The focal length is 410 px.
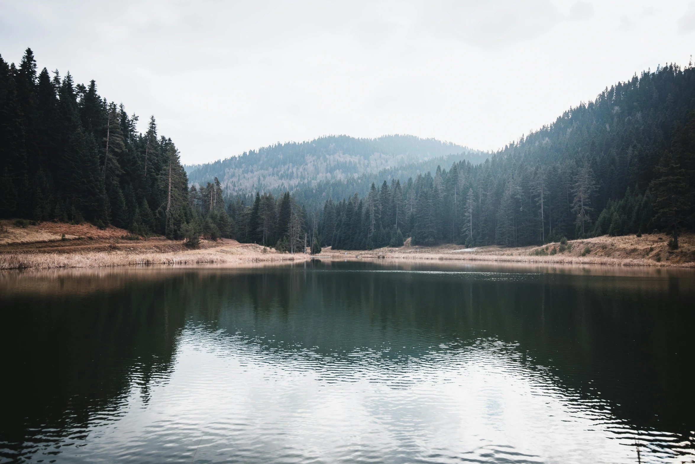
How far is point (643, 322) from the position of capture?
748 inches

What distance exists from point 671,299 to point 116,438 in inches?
1148

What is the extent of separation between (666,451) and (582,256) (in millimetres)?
64419

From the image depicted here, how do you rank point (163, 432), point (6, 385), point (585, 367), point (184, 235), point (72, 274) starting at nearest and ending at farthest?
point (163, 432), point (6, 385), point (585, 367), point (72, 274), point (184, 235)

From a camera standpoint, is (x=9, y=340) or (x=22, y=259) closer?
(x=9, y=340)

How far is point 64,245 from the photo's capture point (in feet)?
156

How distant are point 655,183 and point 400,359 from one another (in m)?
68.4

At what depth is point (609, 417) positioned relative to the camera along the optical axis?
932 centimetres

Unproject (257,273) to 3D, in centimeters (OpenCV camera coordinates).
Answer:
(-1011, 460, 4634)

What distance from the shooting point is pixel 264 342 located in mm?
15656

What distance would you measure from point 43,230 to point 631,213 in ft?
276

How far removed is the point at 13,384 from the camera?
34.3 feet

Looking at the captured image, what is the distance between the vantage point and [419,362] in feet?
44.2

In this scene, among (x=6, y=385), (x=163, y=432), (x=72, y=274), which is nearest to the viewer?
(x=163, y=432)

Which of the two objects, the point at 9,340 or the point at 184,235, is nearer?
the point at 9,340

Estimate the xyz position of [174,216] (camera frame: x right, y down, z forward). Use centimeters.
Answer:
(-2986, -276, 7162)

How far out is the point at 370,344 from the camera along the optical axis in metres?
15.5

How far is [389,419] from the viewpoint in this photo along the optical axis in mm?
9195

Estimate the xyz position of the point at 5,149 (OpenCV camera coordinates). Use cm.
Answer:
(-4099, -983, 4966)

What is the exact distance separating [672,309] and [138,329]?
85.5ft

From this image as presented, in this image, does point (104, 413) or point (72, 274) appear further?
point (72, 274)

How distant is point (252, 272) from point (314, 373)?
35618mm

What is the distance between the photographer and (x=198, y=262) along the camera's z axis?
60812mm
